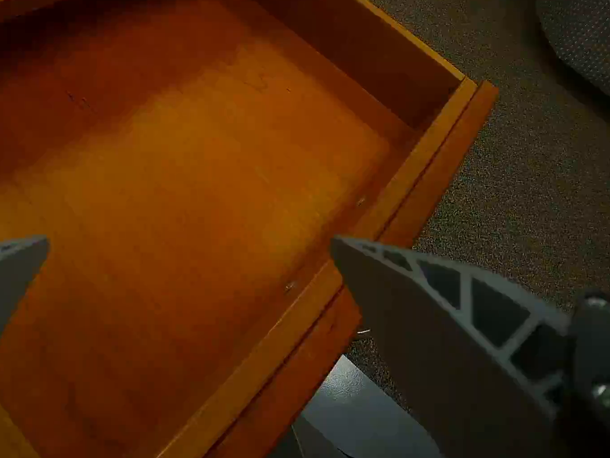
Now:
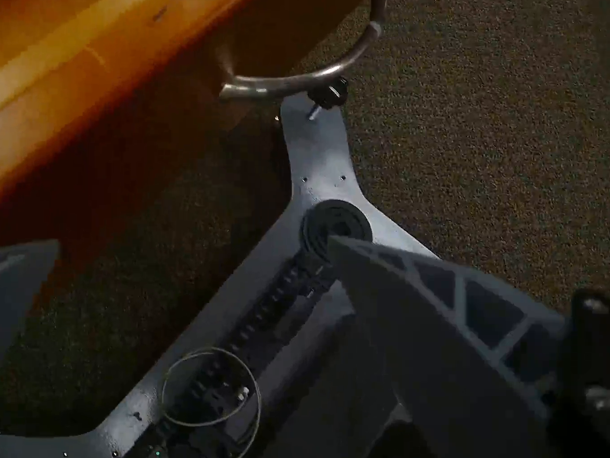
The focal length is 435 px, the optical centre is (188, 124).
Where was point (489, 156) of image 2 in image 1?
hidden
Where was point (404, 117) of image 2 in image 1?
hidden
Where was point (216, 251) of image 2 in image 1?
hidden
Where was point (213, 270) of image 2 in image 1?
hidden
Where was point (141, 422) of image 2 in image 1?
out of view
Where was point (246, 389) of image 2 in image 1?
out of view
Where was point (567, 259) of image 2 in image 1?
hidden
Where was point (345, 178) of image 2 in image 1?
hidden
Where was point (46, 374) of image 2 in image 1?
out of view
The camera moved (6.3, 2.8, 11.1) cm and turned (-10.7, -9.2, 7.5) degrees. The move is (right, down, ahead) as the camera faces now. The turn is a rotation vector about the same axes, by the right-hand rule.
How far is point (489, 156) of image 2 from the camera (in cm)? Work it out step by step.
Same point in image 1: hidden, so can't triangulate
Estimated depth ≈ 76.5 cm
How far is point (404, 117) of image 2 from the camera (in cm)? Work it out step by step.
Same point in image 1: hidden, so can't triangulate
Estimated depth ≈ 79.5 cm
